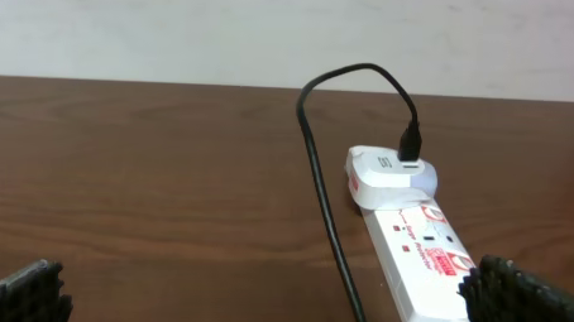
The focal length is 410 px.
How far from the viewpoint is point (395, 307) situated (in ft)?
0.972

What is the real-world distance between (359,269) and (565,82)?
552 mm

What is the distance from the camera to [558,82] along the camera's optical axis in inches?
26.24

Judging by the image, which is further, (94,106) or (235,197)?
(94,106)

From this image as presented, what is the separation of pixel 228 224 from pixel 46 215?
160 mm

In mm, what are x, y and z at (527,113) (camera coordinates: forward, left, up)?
(615, -347, 70)

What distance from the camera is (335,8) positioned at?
1.872 feet

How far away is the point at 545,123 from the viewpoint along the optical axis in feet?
1.933

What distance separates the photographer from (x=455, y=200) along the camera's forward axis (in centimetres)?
42.1

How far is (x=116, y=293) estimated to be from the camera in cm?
28.5

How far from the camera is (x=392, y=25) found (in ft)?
1.944

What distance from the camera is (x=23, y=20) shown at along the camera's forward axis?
53.3cm

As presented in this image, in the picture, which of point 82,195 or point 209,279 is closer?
point 209,279

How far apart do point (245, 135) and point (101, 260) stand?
0.227m

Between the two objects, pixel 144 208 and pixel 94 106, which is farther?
pixel 94 106

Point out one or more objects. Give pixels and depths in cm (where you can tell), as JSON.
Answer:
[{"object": "socket", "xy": [419, 245], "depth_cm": 31.9}, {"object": "white adapter", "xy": [387, 171], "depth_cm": 34.8}, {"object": "black cable", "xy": [330, 215]}]

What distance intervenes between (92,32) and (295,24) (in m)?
0.285

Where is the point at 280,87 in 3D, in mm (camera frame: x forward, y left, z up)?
(625, 12, 112)
